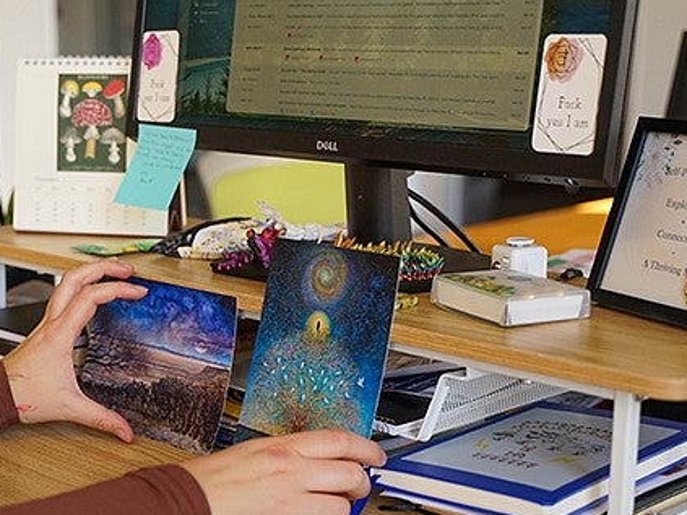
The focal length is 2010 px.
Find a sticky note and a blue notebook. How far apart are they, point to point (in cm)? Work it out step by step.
Sticky note: at (156, 166), depth ≈ 175.3 cm
Blue notebook: at (535, 462), depth ≈ 142.4 cm
Gap across the image ≈ 37.0 cm
Depth gap = 175.3 - 142.4 = 32.9 cm
Straight-line distance = sqrt(gap across the image^2 + depth gap^2) = sqrt(37.0^2 + 32.9^2) = 49.5 cm
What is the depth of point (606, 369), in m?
1.31
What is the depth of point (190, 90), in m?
1.72
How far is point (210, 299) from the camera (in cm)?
155.9
